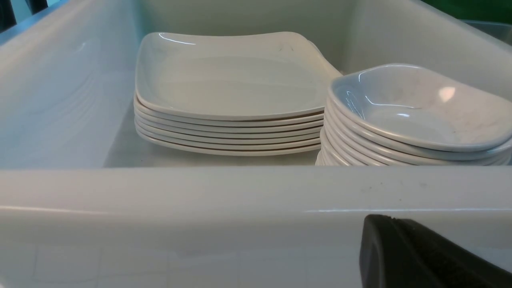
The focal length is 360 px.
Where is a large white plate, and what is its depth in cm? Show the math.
Location: (255, 77)
Edge pixels: (136, 77), (339, 75)
Span in the image = √((339 − 136)² + (77 − 75)²) = 203 px
Real span ≈ 23.6 cm
Distance from the camera = focal length × real span / span in the image = 360 × 23.6 / 203 = 41.9 cm
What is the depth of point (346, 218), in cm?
13.4
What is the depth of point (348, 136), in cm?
25.1
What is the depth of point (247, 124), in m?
0.36
